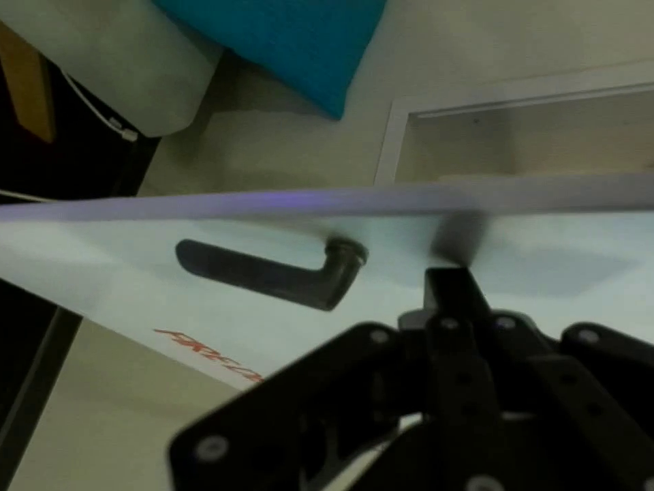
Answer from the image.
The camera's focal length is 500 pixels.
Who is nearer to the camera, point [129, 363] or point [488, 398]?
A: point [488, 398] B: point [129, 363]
A

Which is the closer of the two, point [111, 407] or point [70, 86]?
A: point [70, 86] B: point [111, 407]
B

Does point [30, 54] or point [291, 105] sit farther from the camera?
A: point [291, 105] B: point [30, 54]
A

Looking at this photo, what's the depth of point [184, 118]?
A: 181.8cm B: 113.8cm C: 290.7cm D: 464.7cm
B

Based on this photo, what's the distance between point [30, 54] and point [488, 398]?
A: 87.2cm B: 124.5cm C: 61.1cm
B

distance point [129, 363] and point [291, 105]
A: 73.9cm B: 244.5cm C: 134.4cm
A

